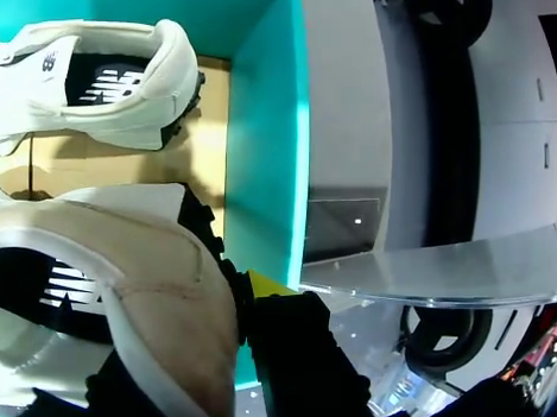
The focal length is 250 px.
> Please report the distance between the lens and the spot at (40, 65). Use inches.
3.3
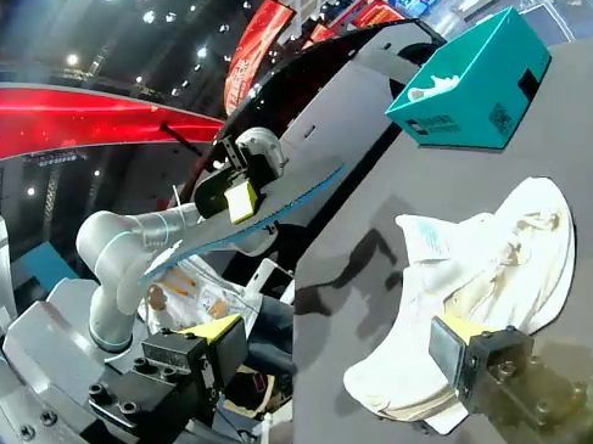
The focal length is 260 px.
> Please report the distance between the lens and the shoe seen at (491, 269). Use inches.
5.8
